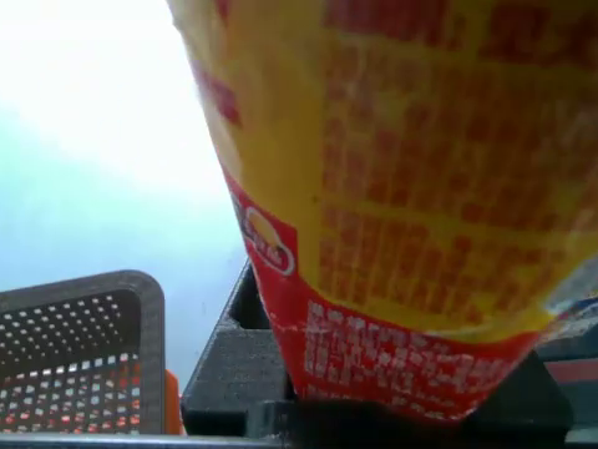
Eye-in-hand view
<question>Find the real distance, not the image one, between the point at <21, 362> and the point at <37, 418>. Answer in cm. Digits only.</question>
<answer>4.9</answer>
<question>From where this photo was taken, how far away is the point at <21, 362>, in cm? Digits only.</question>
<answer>35.2</answer>
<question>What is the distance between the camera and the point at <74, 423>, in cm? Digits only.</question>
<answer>33.7</answer>
